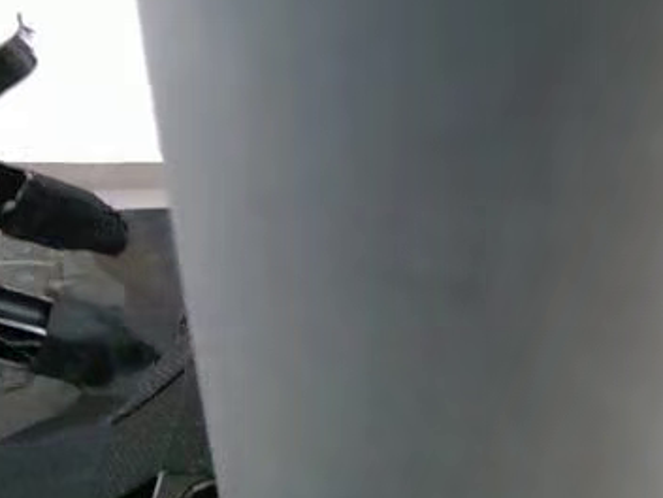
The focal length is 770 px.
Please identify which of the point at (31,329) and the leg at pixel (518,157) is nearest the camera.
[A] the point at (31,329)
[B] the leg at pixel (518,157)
[B]
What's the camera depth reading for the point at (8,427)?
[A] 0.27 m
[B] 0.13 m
[A]
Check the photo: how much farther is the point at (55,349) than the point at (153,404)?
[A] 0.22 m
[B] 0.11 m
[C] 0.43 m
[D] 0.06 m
[A]
